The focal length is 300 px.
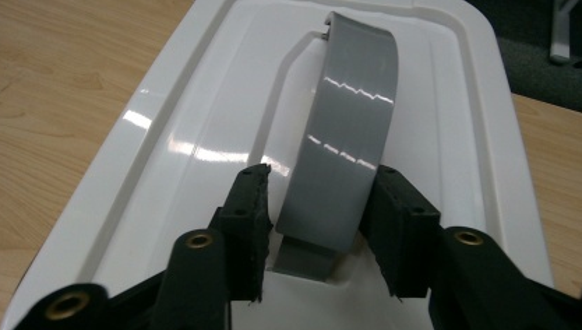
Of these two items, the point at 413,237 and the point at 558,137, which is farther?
the point at 558,137

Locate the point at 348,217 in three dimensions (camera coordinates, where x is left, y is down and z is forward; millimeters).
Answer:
(-19, 17, 101)

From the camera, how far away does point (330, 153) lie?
0.098m

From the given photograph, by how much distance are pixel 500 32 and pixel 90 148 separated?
1725mm

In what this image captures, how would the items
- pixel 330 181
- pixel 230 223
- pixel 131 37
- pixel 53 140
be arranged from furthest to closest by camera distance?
pixel 131 37
pixel 53 140
pixel 330 181
pixel 230 223

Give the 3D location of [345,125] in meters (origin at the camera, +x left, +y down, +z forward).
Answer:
(-0.018, -0.013, 0.099)

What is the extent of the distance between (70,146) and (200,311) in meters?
0.314

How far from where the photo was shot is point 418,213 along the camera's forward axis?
7.4 cm

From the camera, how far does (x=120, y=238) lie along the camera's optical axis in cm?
15.8

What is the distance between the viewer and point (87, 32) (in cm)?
37.6

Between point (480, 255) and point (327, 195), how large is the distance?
47 millimetres

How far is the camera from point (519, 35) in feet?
4.586

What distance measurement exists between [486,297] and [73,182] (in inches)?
12.41

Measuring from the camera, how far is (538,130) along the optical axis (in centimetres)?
30.5

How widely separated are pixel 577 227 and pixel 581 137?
0.105 metres

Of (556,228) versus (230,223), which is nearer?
(230,223)

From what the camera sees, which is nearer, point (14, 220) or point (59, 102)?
point (14, 220)

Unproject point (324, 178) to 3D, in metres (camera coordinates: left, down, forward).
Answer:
(-0.011, 0.004, 0.099)

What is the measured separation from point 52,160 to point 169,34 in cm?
19.8

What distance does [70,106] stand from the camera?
315mm

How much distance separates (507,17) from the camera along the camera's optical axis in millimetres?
1469

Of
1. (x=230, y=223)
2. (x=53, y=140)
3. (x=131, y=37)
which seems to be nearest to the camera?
(x=230, y=223)

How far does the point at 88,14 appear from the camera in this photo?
0.395 meters
